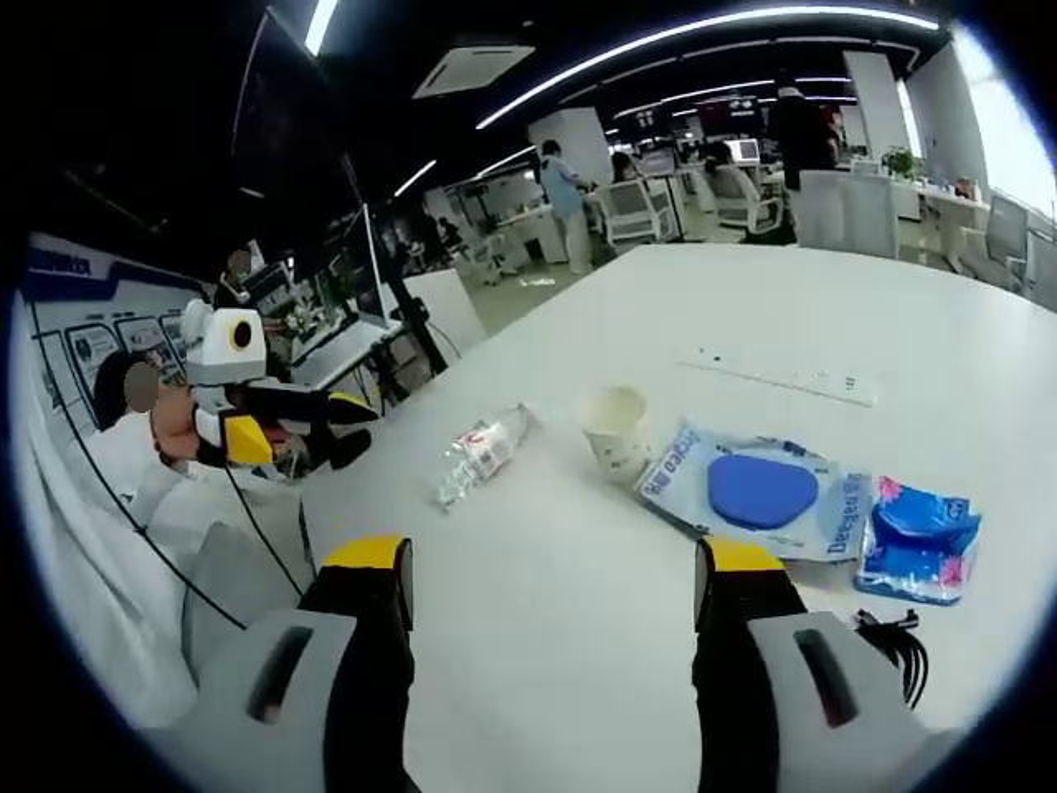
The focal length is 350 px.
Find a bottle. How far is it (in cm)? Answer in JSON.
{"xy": [483, 450], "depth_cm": 38.8}
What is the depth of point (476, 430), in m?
0.407
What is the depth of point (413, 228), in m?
4.721
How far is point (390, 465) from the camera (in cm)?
50.3
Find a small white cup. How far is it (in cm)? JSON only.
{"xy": [615, 413], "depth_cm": 33.9}
